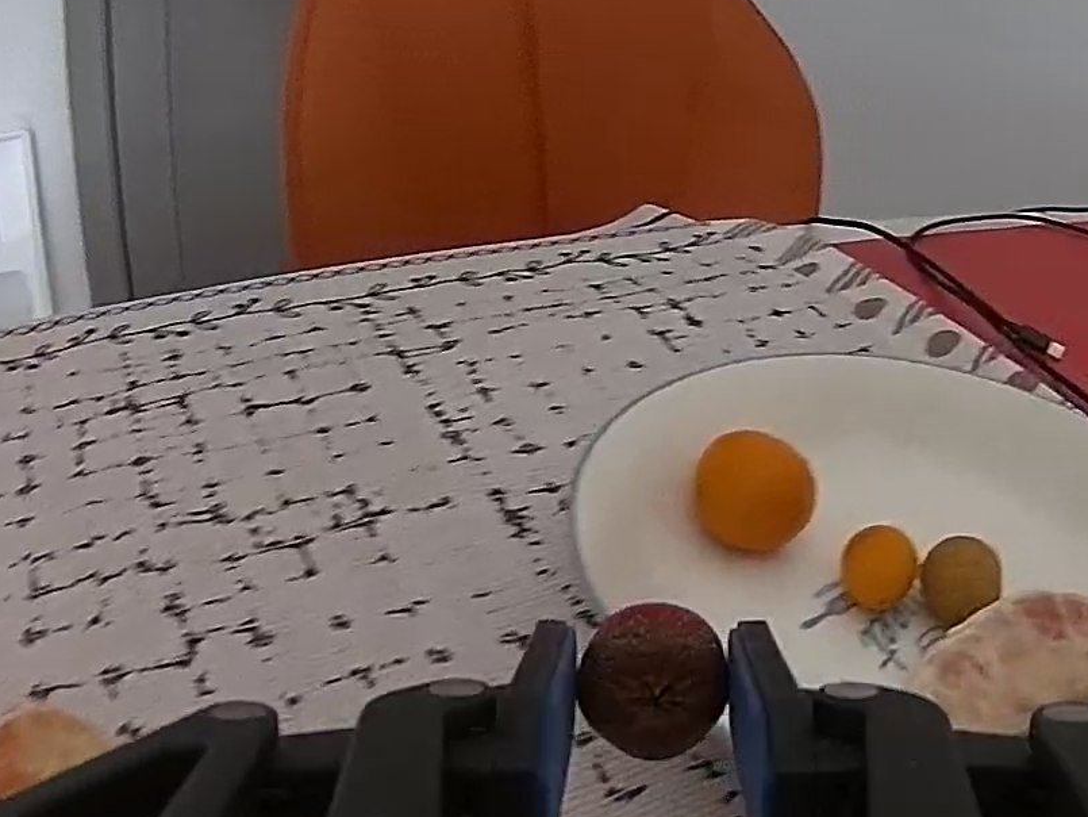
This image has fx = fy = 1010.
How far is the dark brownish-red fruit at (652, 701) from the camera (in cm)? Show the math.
Real size ~ 2.3 cm
Opposite edges: (652, 602), (652, 760)
Size in pixels = 760 - 602 = 158 px
Depth = focal length * real size / size in pixels = 1010 * 2.3 / 158 = 14.7 cm
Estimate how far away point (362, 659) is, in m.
0.258
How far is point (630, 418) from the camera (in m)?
0.311
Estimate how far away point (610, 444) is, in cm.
29.8
